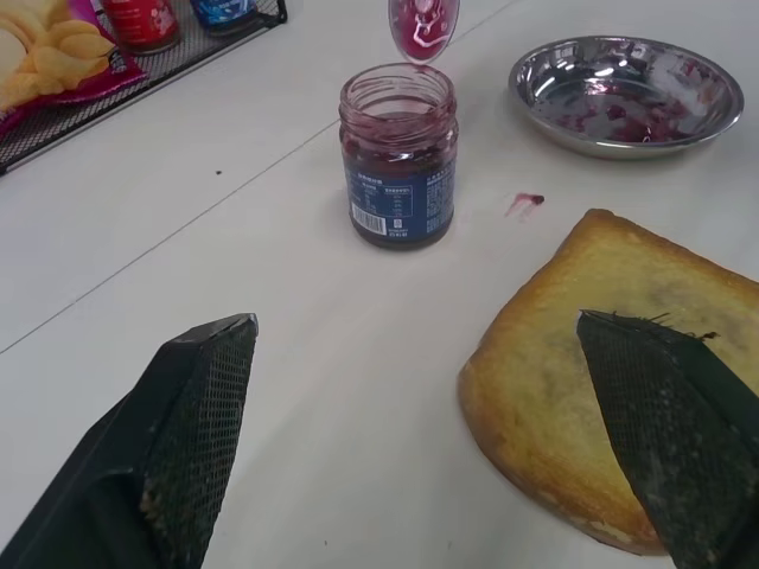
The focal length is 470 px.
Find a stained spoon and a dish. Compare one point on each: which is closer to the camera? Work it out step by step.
Stained spoon: pixel (422, 24), depth ≈ 20.9 cm
Dish: pixel (629, 94), depth ≈ 33.2 cm
Compare the depths: 20.9 < 33.2
Closer: stained spoon
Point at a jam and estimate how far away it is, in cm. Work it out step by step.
Pixel: (400, 177)
Edge pixels: (399, 63), (399, 248)
Span in the image = 248 - 63 = 185 px
Physical span ≈ 8.9 cm
Depth = focal length × physical span / span in the image = 470 × 8.9 / 185 = 22.6 cm
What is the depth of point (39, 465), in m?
0.194
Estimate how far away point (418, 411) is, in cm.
19.6
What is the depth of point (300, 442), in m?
0.191
